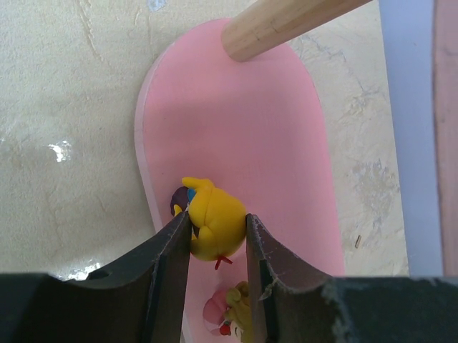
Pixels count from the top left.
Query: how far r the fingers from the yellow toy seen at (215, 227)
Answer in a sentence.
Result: The gap between the jaw tips and the yellow toy seen at (215, 227) is about 0.013 metres.
